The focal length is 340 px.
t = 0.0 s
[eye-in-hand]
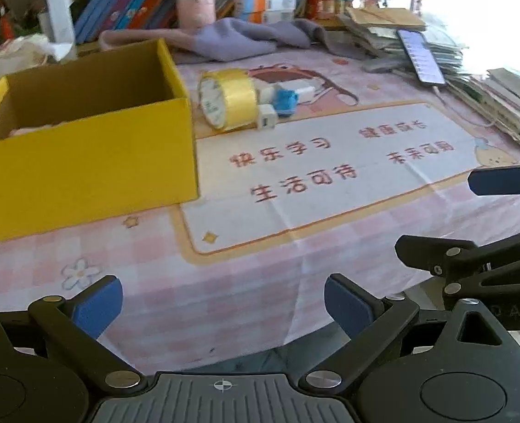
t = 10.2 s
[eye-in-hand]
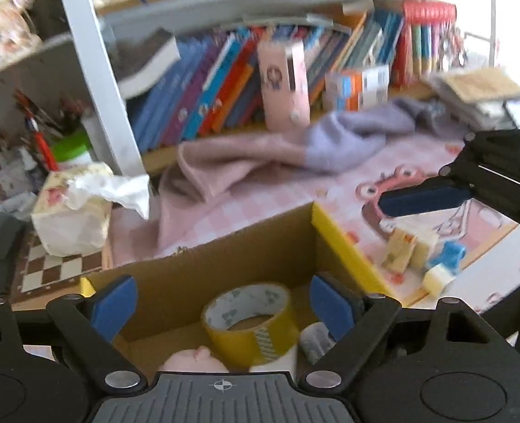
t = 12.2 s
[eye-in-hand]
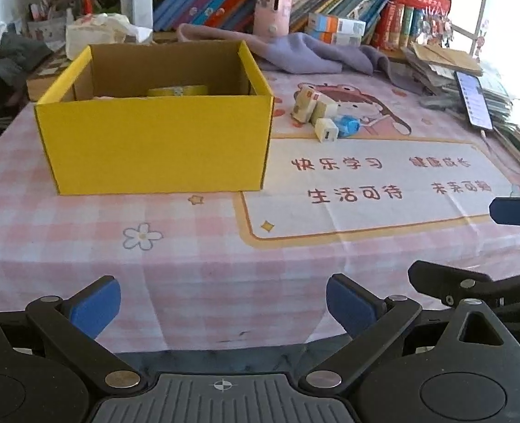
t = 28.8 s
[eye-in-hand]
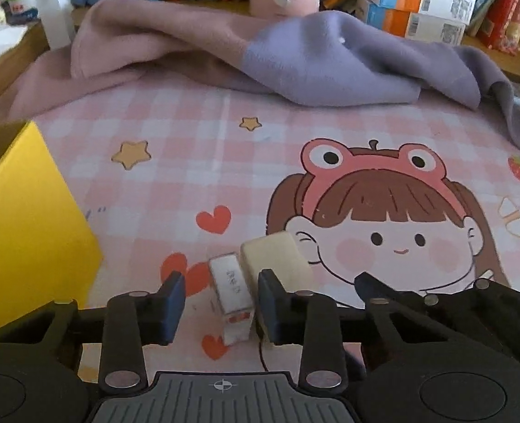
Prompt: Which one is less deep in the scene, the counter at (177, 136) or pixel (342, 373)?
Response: pixel (342, 373)

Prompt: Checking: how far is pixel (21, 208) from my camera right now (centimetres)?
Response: ~12.6 cm

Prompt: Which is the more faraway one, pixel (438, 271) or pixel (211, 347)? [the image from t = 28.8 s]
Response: pixel (438, 271)

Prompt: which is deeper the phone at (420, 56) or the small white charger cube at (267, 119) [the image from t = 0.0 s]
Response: the phone

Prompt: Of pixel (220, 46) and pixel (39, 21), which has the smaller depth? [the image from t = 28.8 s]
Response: pixel (220, 46)

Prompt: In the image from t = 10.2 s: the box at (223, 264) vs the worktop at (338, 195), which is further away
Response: the worktop

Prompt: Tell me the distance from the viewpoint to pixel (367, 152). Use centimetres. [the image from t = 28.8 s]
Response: ~29.4 cm

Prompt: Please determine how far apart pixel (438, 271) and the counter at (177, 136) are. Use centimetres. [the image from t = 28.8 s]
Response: ~24.3 cm

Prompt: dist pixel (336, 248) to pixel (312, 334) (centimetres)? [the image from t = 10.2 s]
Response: ~8.6 cm

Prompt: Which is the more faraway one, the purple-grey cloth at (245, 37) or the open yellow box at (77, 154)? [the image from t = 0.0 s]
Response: the purple-grey cloth

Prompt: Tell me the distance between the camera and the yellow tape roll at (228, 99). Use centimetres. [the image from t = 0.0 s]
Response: ~40.0 cm

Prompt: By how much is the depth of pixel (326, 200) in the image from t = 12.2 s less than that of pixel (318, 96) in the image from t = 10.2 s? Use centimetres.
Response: 27.7 cm

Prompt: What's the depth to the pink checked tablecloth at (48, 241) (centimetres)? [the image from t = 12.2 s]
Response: ~29.9 cm

